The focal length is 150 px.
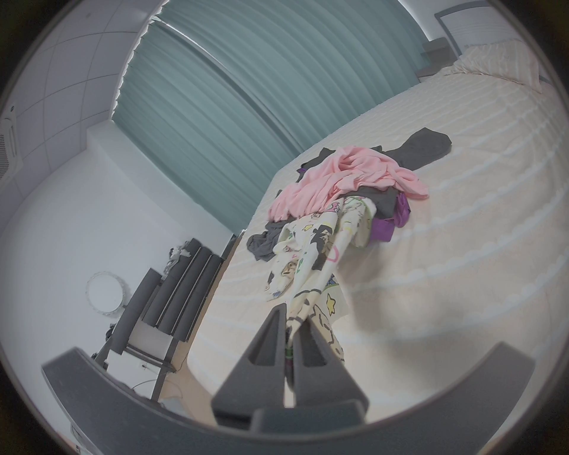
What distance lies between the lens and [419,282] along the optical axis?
0.154 meters

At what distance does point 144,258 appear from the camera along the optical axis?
1.547 m

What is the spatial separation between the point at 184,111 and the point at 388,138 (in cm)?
191.7

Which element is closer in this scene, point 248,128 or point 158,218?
point 248,128

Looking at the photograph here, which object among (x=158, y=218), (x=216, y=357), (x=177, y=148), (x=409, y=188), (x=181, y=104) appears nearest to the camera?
(x=409, y=188)

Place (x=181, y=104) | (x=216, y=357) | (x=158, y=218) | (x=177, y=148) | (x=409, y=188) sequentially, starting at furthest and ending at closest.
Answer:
1. (x=158, y=218)
2. (x=177, y=148)
3. (x=181, y=104)
4. (x=216, y=357)
5. (x=409, y=188)

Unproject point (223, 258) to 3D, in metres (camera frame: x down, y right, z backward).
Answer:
(0.444, -0.873, -2.112)

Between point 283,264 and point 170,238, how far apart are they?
7.516 ft

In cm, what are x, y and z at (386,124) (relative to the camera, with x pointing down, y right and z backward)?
(-44.8, 44.4, -50.8)

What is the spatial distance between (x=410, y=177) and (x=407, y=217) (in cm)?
9.0

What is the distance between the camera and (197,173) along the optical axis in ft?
5.796

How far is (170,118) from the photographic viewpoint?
127.4 centimetres

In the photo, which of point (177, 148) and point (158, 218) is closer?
point (177, 148)

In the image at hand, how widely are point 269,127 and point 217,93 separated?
644 mm

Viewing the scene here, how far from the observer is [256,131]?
4.428 feet

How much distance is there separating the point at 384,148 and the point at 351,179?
27.0 cm

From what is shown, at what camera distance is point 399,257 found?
19.8cm

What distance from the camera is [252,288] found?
0.418m

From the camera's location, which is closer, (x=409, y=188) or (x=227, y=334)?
(x=409, y=188)

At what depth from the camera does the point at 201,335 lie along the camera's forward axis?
1.382 feet

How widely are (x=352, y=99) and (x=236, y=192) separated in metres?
1.647

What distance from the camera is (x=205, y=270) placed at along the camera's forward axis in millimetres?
1805

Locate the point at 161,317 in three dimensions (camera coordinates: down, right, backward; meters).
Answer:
(0.944, -1.302, -1.199)
